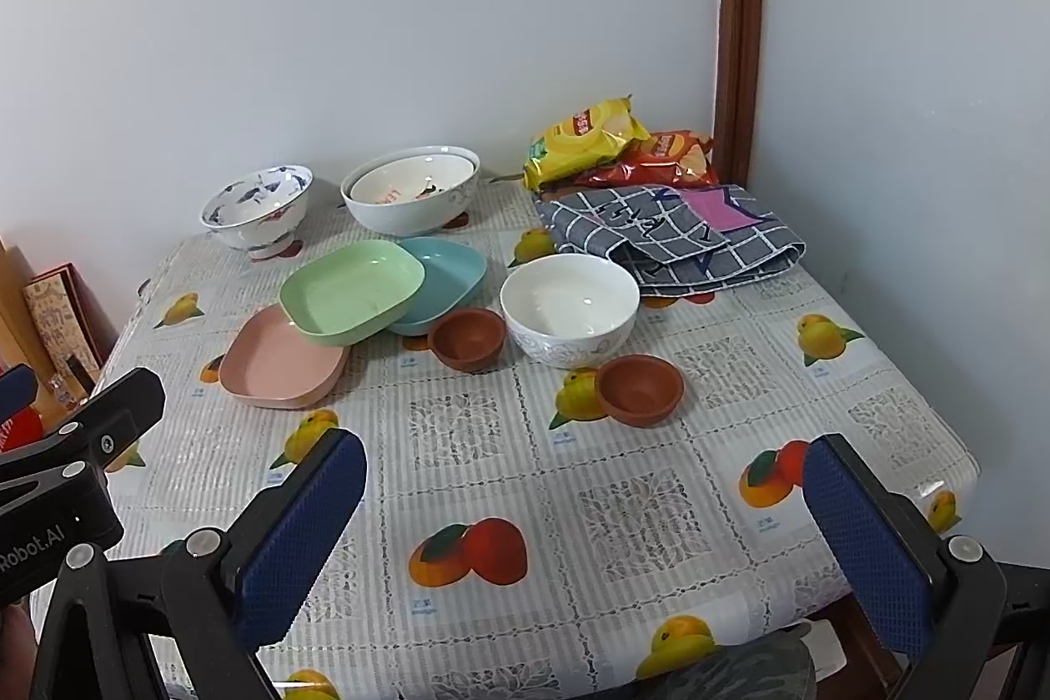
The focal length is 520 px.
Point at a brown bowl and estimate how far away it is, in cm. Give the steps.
Position in the image: (637, 391)
Opposite edges: (595, 390), (683, 390)
Size in pixels = 683 - 595 = 88 px
Physical size ≈ 7.0 cm
Distance from the camera = focal length * physical size / size in pixels = 520 * 7.0 / 88 = 41.4 cm
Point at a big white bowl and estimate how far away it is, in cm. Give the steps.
Position in the image: (567, 309)
Opposite edges: (503, 311), (636, 311)
Size in pixels = 636 - 503 = 133 px
Physical size ≈ 11.8 cm
Distance from the camera = focal length * physical size / size in pixels = 520 * 11.8 / 133 = 46.1 cm
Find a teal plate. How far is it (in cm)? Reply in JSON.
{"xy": [456, 267], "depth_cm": 56.7}
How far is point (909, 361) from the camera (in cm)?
55.5
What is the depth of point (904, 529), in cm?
7.1
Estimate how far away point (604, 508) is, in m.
0.345
